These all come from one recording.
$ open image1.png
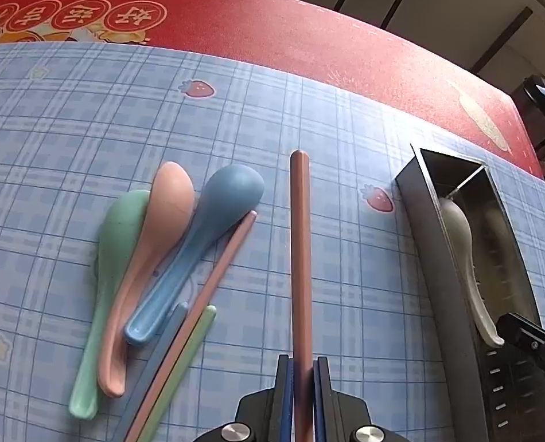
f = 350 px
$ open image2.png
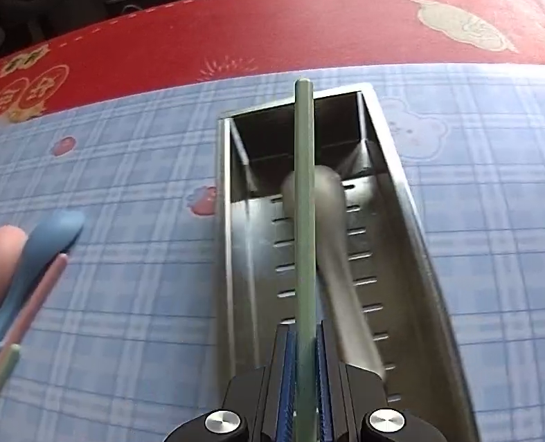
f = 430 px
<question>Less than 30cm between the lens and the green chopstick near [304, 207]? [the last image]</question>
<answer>yes</answer>
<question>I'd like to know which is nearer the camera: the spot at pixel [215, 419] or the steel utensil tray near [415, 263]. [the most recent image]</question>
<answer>Comparing how far the spot at pixel [215, 419] and the steel utensil tray near [415, 263] are from the camera, the nearer is the spot at pixel [215, 419].</answer>
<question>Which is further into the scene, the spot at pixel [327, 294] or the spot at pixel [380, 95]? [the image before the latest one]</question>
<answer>Of the spot at pixel [327, 294] and the spot at pixel [380, 95], the camera is farther from the spot at pixel [380, 95].</answer>
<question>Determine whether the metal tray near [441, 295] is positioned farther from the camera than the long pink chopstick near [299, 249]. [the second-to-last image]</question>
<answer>yes</answer>
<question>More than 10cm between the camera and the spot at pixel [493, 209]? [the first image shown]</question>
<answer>yes</answer>
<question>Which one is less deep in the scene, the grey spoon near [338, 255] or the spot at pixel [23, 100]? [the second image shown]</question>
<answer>For the grey spoon near [338, 255] versus the spot at pixel [23, 100], closer to the camera is the grey spoon near [338, 255].</answer>
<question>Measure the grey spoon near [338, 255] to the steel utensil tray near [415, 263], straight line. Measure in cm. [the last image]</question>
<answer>Between the grey spoon near [338, 255] and the steel utensil tray near [415, 263], the distance is 5.0cm.</answer>
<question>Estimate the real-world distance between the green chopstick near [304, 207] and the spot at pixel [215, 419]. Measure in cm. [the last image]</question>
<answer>From the green chopstick near [304, 207] to the spot at pixel [215, 419] it is 7.5cm.</answer>
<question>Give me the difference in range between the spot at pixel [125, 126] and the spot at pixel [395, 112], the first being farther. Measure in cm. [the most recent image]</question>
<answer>Behind the spot at pixel [395, 112], at a greater camera distance, sits the spot at pixel [125, 126], by 6.1cm.</answer>
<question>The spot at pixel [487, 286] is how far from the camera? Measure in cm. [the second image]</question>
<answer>The distance from the camera to the spot at pixel [487, 286] is 19.7cm.</answer>
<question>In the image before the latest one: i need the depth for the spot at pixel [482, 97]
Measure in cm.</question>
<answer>The image puts the spot at pixel [482, 97] at a depth of 45.9cm.</answer>
